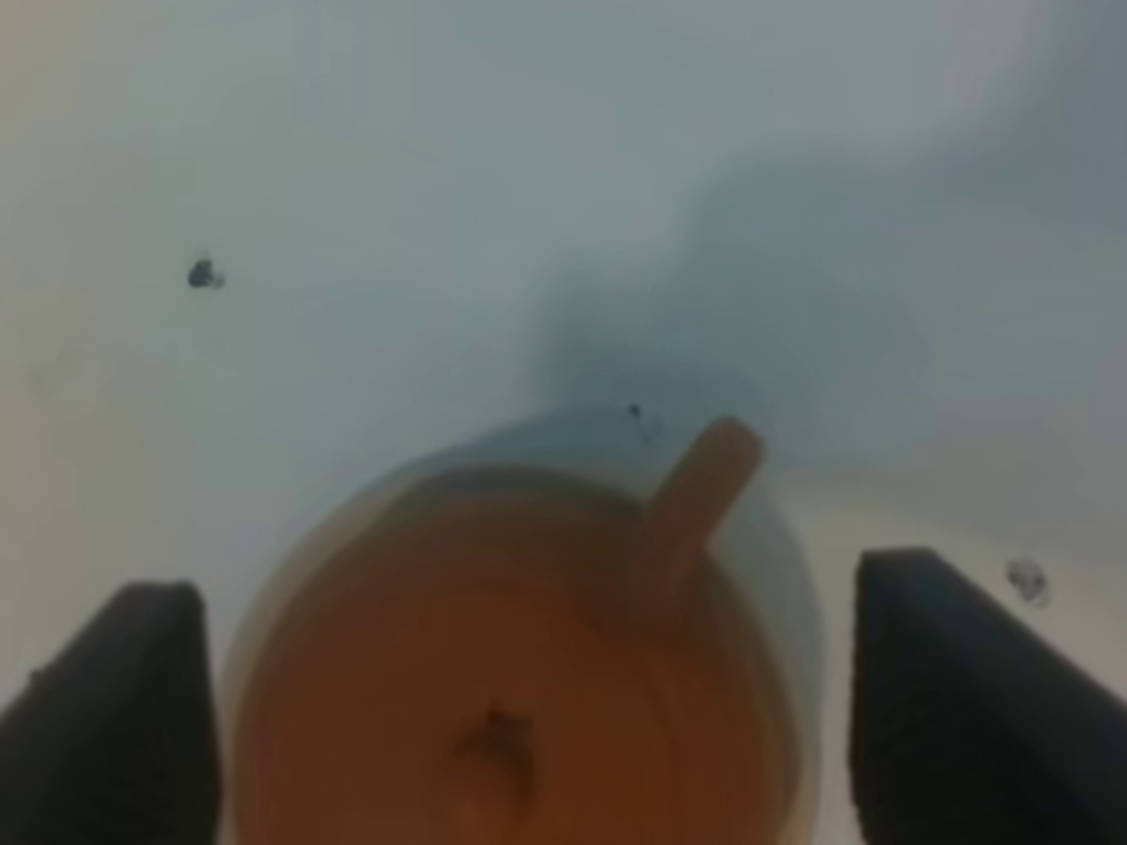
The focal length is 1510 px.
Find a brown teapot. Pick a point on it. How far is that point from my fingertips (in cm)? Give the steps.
Where the fingertips would meet: pixel (503, 640), depth: about 12.0 cm
Brown teapot: pixel (521, 667), depth: about 25.1 cm
Ahead = object depth - fingertip depth = 25.1 - 12.0 = 13.1 cm
Right of the fingertips: about 0.8 cm
Down from the fingertips: about 3.8 cm
Distance = sqrt(ahead^2 + right^2 + down^2) = sqrt(13.1^2 + 0.8^2 + 3.8^2) = 13.7 cm
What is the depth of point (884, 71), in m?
0.311
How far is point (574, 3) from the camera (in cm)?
32.0
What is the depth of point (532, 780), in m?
0.244
